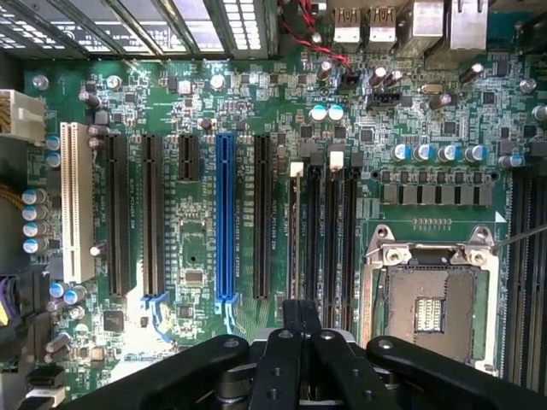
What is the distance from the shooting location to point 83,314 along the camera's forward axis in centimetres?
19.5

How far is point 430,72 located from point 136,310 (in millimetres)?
214

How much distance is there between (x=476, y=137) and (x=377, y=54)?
0.235 ft

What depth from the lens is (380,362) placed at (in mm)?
98

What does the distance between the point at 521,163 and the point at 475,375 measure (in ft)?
0.477

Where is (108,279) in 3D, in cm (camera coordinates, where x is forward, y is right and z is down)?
(18.5, -9.1, 3.9)

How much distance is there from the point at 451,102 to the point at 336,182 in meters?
0.077

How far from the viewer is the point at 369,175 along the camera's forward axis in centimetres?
18.7

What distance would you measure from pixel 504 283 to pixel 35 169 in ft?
0.903

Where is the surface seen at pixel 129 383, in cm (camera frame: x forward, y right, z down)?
(8.0, -3.4, 4.2)

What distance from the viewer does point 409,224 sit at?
0.188 m

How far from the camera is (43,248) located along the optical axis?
7.44 inches

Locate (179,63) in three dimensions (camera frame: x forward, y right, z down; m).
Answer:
(0.186, -0.052, -0.081)

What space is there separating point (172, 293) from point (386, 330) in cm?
12.5

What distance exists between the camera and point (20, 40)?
16.6 cm

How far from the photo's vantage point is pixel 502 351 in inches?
7.53

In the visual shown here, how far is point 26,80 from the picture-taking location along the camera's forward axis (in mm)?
187

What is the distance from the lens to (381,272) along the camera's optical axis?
0.189 metres
